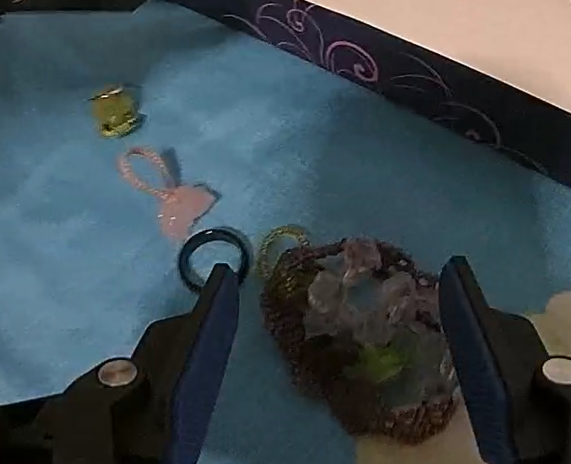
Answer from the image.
- Determine whether the point at [456, 271] is positioned at a distance of less than 4.5 centimeters from the camera.
[a] No
[b] Yes
- a
- Tell me: the point at [469, 119] or the point at [305, 109], which is nearer the camera?
[a] the point at [469, 119]
[b] the point at [305, 109]
- a
- Judging from the image, how far is the point at [420, 381] from the point at [203, 48]?
[a] 24 centimeters
[b] 16 centimeters
- b
- Which is the more distant of the point at [420, 381] and the point at [175, 193]?
[a] the point at [420, 381]
[b] the point at [175, 193]
- b
- Between the point at [43, 159] and the point at [175, 193], how far is it?
[a] 4 centimeters
[b] 6 centimeters
- b
- What depth does the camera see the point at [43, 159] at?
[a] 19 centimeters
[b] 5 centimeters
[c] 9 centimeters
[d] 39 centimeters
- a
